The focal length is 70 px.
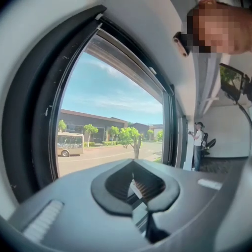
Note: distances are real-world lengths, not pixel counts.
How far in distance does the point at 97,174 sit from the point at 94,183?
0.047 feet

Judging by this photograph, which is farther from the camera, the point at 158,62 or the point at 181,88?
the point at 181,88

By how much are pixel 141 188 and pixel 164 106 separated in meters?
0.726

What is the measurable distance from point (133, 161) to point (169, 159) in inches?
26.18

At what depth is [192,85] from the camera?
1.716 ft

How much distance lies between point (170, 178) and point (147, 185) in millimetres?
34

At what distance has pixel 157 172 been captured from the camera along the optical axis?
0.067m

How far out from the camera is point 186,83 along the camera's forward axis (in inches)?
20.95

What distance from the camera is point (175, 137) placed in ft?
1.963

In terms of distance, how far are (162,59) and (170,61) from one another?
0.194ft

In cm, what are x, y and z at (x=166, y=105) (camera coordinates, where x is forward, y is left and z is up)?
(65.5, -39.6, 20.6)

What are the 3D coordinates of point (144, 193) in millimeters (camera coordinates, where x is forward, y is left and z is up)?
(79, -24, -92)

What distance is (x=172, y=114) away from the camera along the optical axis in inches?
24.81

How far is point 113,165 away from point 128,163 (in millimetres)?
20

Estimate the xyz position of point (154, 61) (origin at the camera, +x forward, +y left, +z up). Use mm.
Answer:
(394, -189, 444)

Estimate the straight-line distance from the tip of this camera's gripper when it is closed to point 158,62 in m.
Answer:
0.605

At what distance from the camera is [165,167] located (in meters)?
0.074

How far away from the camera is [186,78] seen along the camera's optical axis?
467 mm

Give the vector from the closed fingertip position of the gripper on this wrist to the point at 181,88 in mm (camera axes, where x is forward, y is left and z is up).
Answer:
(516, -579, 452)

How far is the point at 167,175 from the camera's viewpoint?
0.194 ft

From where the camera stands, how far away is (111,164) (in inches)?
3.46
